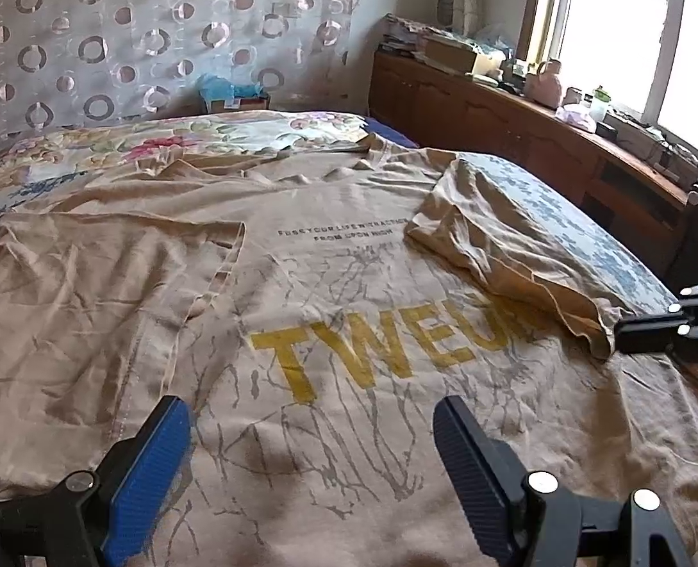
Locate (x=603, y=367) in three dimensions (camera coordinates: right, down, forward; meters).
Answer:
(0.160, 0.049, 0.207)

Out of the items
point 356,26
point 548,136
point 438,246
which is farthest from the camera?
point 356,26

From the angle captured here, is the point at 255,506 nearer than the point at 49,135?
Yes

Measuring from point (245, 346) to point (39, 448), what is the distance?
103 millimetres

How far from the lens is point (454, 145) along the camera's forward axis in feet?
5.692

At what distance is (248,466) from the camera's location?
12.9cm

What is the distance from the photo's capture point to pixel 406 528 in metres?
0.121

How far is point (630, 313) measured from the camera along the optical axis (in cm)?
25.1

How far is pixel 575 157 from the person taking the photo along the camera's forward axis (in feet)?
3.980

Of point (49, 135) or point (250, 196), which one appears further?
point (49, 135)

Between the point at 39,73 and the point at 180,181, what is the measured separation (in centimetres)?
181.1

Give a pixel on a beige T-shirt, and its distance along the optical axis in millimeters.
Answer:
[321, 386], 165 millimeters

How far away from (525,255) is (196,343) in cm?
24.2

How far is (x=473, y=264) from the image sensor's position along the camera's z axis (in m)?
0.259

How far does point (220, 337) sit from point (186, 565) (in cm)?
10.4

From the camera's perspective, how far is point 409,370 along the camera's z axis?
0.183 m

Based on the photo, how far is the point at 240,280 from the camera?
0.210 m

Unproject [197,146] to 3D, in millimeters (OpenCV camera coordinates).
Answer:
(-437, -411, 1064)
